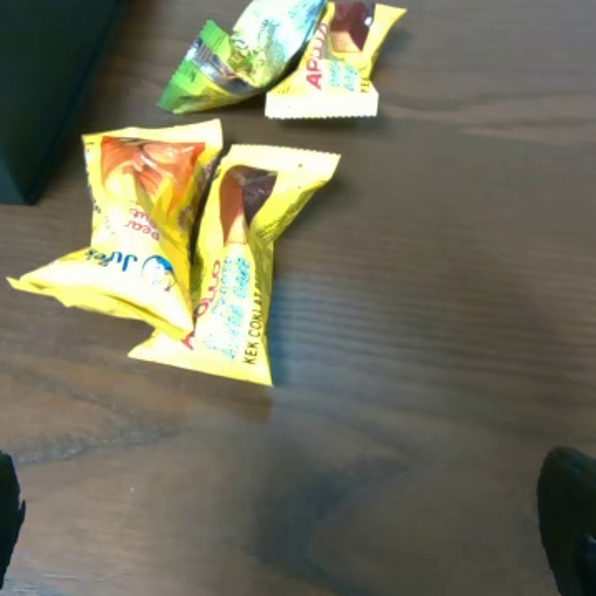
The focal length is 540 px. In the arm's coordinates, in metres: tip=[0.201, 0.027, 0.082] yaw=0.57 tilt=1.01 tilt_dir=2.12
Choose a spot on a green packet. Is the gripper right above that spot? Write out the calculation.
Green packet: at (232, 65)
Where the gripper would land: (262, 563)
Gap right in the picture: about -0.018 m
Gap up in the picture: about 0.211 m
Picture right, in the arm's axes = (cos(yaw), sin(yaw)) = (cos(0.57), sin(0.57)) = (0.842, 0.540)
Picture up, in the arm's axes = (-sin(yaw), cos(yaw)) = (-0.540, 0.842)
Move = gap right * picture right + gap up * picture up = -0.018 * (0.842, 0.540) + 0.211 * (-0.540, 0.842) = (-0.129, 0.168) m
Goal = tip + move = (0.201, 0.027) + (-0.129, 0.168) = (0.072, 0.195) m
Distance to move = sqrt((-0.129)^2 + 0.168^2) = 0.212 m
Lined up (within 0.02 m)? 0.212 >= 0.02, so no
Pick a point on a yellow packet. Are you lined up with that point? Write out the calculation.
Yellow packet: at (269, 176)
Where the gripper would land: (262, 563)
Gap right in the picture: about 0.001 m
Gap up in the picture: about 0.140 m
Picture right, in the arm's axes = (cos(yaw), sin(yaw)) = (cos(0.57), sin(0.57)) = (0.842, 0.540)
Picture up, in the arm's axes = (-sin(yaw), cos(yaw)) = (-0.540, 0.842)
Move = gap right * picture right + gap up * picture up = 0.001 * (0.842, 0.540) + 0.140 * (-0.540, 0.842) = (-0.075, 0.118) m
Goal = tip + move = (0.201, 0.027) + (-0.075, 0.118) = (0.126, 0.145) m
Distance to move = sqrt((-0.075)^2 + 0.118^2) = 0.140 m
Lined up (within 0.02 m)? 0.140 >= 0.02, so no
